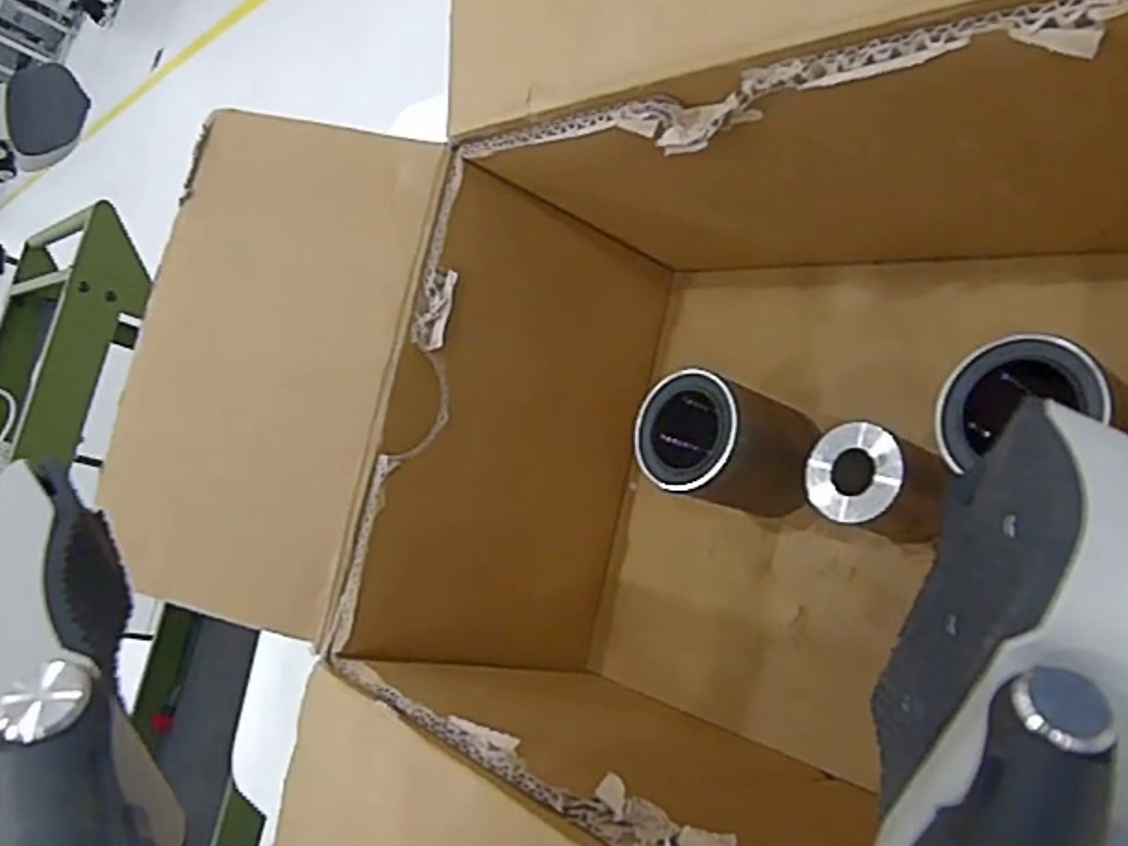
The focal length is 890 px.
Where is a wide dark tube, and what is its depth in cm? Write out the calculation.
Position in the image: (762, 471)
Endpoints: (709, 501), (740, 385)
Apparent size = sqrt((740 - 709)^2 + (501 - 385)^2) = 120 px
True size: about 4.8 cm
Depth = focal length * true size / apparent size = 890 * 4.8 / 120 = 35.6 cm
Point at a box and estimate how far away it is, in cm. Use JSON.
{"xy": [827, 84], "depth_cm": 25.3}
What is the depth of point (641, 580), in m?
0.450
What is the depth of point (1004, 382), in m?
0.276
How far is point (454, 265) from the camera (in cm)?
38.5
